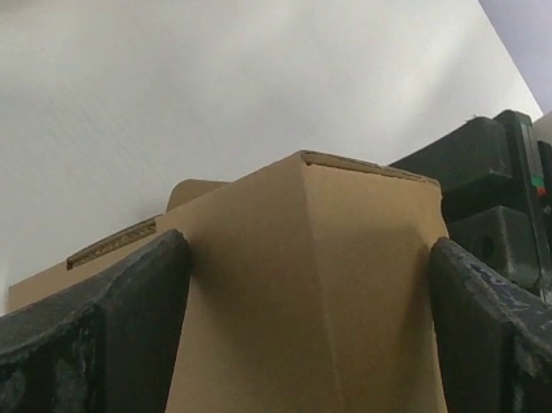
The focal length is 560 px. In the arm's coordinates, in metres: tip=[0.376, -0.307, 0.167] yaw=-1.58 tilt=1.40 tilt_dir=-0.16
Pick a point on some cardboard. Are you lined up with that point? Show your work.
Cardboard: pixel (306, 407)
Going straight down, the gripper lands at: (310, 246)
Gap right in the picture ≈ -0.012 m
Gap up in the picture ≈ -0.041 m
Picture right, in the arm's axes = (cos(yaw), sin(yaw)) = (cos(-1.58), sin(-1.58)) = (-0.009, -1.000)
Picture up, in the arm's axes = (-sin(yaw), cos(yaw)) = (1.000, -0.009)
Move = gap right · picture right + gap up · picture up = -0.012 · (-0.009, -1.000) + (-0.041) · (1.000, -0.009) = (-0.041, 0.012) m
Target = tip + move = (0.376, -0.307) + (-0.041, 0.012) = (0.335, -0.295) m
Distance to move = √((-0.041)² + 0.012²) = 0.043 m
Lined up (within 0.02 m)? 0.043 ≥ 0.02, so no
